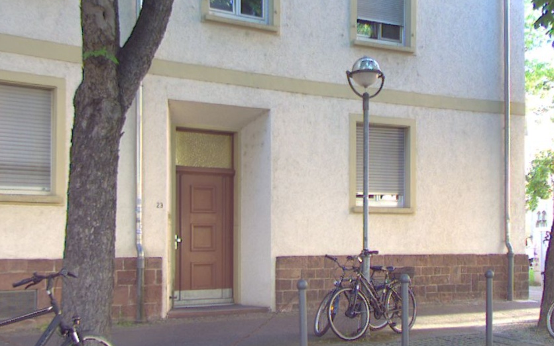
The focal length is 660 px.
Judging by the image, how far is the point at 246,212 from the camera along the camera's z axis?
11.7 metres

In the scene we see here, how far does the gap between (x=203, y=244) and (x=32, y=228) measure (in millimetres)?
3191

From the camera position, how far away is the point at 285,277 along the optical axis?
1138 cm

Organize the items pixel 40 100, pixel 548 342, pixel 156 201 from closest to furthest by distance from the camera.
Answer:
pixel 548 342, pixel 40 100, pixel 156 201

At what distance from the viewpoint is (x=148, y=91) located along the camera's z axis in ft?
34.3

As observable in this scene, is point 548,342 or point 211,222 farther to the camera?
point 211,222

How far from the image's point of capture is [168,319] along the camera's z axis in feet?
32.7

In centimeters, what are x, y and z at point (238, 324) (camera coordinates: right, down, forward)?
(-58, 218, 971)

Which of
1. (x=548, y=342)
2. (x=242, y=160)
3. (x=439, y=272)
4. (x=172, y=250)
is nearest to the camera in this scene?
(x=548, y=342)

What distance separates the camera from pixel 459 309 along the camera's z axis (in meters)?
11.7

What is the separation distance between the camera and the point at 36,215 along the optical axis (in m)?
9.25

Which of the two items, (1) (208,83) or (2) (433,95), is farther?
(2) (433,95)

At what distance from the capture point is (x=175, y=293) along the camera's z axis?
440 inches

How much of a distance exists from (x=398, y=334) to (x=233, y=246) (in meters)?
3.84

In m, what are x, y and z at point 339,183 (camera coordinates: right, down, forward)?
(1.14, 0.21, 12.13)

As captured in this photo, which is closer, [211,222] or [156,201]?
[156,201]

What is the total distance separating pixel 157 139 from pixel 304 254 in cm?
326

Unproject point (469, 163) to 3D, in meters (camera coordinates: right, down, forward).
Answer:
(3.87, -0.17, 13.39)

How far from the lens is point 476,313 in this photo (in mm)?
11296

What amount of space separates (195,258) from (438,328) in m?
4.30

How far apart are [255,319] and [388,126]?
15.8 feet

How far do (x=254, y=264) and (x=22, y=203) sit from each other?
4.11m

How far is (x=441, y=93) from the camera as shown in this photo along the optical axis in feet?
43.5
